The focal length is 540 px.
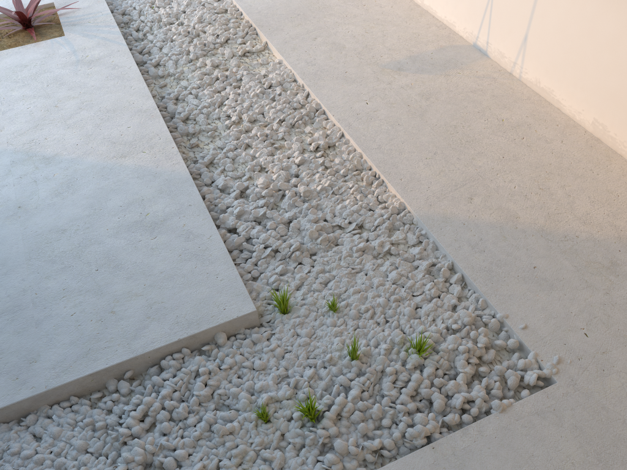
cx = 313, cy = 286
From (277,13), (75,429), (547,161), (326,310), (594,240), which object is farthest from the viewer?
(277,13)

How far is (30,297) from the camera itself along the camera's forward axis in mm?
2109

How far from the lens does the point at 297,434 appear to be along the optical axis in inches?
70.9

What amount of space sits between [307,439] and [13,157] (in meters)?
2.07

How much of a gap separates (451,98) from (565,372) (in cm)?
170

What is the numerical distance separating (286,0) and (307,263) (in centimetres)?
242

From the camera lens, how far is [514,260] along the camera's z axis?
7.23 feet

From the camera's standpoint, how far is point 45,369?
6.23 ft

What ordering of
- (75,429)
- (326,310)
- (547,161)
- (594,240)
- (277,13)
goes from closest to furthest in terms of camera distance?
(75,429) < (326,310) < (594,240) < (547,161) < (277,13)

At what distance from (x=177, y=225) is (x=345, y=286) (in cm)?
77

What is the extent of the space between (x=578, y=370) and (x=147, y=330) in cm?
154

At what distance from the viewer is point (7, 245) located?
2295 mm

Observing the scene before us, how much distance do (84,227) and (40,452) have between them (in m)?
0.98

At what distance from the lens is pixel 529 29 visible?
2.84 m

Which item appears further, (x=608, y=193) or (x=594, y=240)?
(x=608, y=193)

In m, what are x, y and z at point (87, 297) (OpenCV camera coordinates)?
(-0.88, 0.04, 2.10)

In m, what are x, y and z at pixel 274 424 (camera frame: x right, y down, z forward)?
(-0.13, 0.47, 1.82)

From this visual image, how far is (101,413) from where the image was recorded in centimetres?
187

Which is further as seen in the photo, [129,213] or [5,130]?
[5,130]

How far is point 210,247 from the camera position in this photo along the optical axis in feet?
7.34

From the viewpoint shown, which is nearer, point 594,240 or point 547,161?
point 594,240

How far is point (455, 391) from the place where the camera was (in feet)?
6.08

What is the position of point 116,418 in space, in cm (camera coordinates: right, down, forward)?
(-68, 46, 186)
